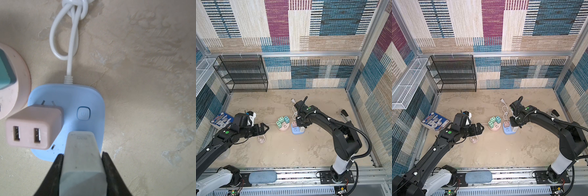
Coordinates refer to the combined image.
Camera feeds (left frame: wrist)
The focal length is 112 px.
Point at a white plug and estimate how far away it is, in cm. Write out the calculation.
Location: (82, 163)
Edge pixels: (62, 164), (102, 164)
Size in pixels = 102 − 62 = 40 px
Real size ≈ 2.7 cm
Distance = focal length × real size / size in pixels = 112 × 2.7 / 40 = 7.6 cm
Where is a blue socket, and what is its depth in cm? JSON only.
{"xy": [80, 96], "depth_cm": 13.1}
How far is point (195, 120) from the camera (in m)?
0.156
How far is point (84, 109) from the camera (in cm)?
13.1
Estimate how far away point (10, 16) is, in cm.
15.2
